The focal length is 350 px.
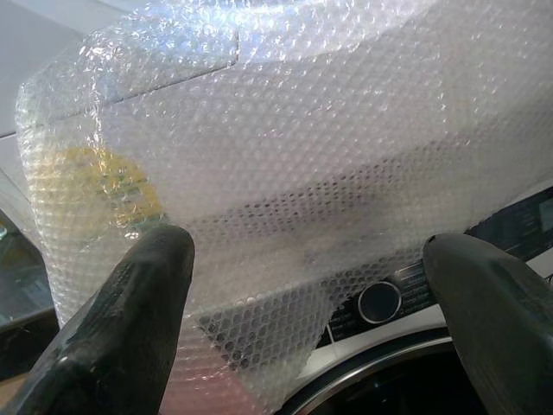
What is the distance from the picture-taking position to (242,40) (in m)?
0.208

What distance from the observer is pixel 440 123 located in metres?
0.253

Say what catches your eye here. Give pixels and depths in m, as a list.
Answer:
- bubble wrap (284, 146): 0.239 m

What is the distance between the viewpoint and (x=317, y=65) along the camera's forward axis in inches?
8.53

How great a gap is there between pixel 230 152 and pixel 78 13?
11.6 centimetres

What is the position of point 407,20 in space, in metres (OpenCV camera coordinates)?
(0.080, -0.121, 0.217)

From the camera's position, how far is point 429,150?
264mm

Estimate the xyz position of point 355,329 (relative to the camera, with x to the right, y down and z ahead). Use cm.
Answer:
(8.1, 13.0, 37.7)

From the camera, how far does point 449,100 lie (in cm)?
24.6

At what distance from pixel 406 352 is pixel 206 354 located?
0.255 metres

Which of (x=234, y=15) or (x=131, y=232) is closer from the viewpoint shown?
(x=234, y=15)

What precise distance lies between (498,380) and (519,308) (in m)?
0.017

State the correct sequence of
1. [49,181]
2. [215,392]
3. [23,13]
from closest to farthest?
[23,13]
[49,181]
[215,392]

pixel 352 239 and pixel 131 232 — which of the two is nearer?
pixel 131 232

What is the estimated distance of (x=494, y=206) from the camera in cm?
33.4

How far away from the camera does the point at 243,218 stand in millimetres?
266

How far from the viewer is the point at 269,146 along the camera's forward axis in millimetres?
237

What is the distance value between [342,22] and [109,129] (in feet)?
0.521
